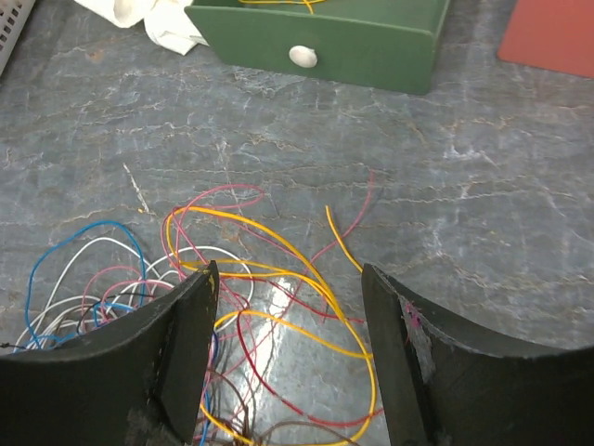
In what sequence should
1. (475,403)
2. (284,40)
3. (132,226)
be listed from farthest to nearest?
(132,226), (284,40), (475,403)

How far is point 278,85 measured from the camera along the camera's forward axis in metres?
0.31

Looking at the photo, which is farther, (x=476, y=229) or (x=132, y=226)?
(x=132, y=226)

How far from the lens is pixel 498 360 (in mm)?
52

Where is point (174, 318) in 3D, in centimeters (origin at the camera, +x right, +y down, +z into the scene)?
(-3.2, 2.5, 9.5)

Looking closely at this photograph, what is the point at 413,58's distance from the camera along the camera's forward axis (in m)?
0.24

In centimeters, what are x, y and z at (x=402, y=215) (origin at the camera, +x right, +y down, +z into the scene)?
(7.7, -0.6, 26.0)

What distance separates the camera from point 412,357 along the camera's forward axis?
88 millimetres

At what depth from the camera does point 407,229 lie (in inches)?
10.13

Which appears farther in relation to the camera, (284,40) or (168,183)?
(168,183)

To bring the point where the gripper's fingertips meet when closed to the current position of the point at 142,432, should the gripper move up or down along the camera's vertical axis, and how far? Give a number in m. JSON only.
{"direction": "down", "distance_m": 0.023}

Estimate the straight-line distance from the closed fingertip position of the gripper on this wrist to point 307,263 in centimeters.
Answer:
12.1

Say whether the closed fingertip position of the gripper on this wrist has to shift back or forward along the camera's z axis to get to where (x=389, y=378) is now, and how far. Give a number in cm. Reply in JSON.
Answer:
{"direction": "back", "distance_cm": 3.9}

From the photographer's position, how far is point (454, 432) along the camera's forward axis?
0.227 ft

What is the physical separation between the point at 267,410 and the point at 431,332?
0.21m

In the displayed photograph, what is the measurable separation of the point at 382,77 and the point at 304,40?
64 mm

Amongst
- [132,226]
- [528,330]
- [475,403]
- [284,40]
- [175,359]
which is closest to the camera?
[475,403]

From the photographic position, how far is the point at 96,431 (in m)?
0.06

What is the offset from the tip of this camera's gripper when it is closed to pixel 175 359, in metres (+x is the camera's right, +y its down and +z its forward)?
(-0.030, 0.015, -0.054)

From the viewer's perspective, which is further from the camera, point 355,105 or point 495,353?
point 355,105

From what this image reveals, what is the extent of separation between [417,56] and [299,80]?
0.10 m

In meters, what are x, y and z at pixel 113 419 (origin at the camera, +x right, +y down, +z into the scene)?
(-0.032, 0.035, 0.064)

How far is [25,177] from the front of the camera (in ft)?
1.19

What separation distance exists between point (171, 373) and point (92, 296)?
26.4cm

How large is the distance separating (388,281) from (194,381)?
0.229ft

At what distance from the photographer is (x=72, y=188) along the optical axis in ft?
1.13

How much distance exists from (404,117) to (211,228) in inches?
6.89
